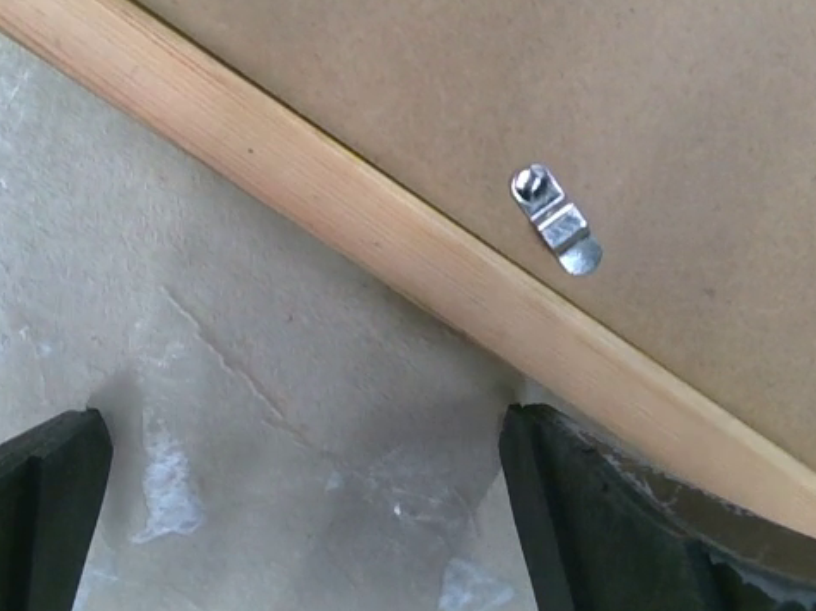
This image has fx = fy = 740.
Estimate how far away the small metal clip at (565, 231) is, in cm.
13.7
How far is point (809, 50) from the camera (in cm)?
12.7
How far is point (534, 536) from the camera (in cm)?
14.1
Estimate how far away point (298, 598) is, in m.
0.163
